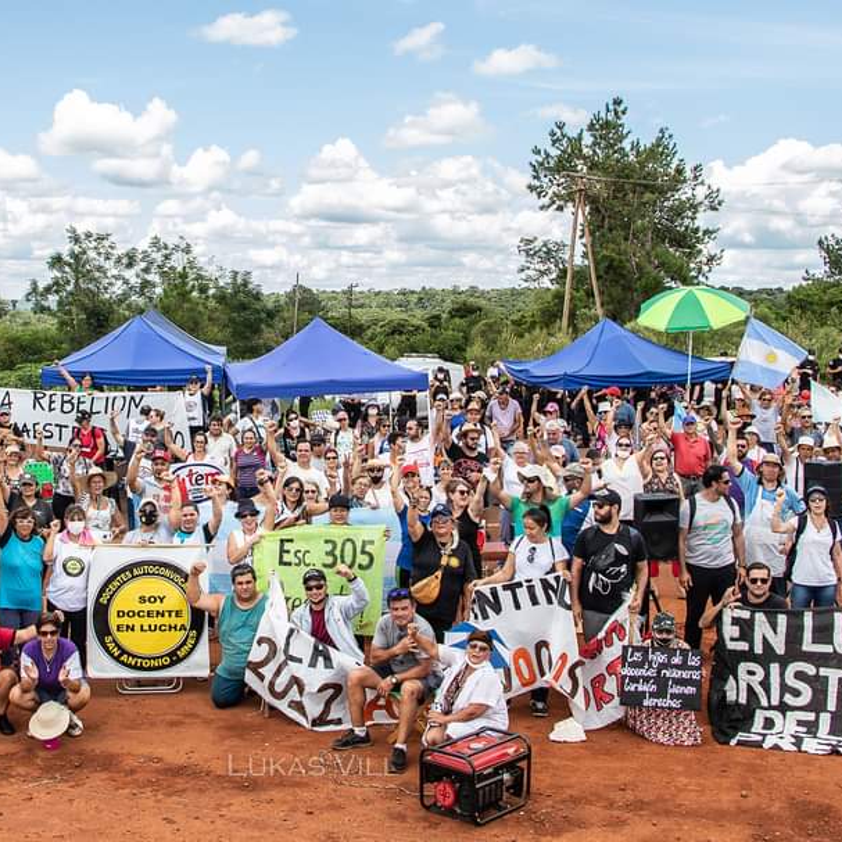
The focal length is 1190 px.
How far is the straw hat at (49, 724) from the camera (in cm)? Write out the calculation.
Edge pixels: (28, 721), (71, 721)
Physical size ~ 31.2 cm
Size in the image = 71 - 28 = 43 px
Distance = focal length * physical size / size in the image = 1190 * 31.2 / 43 = 863.4 cm
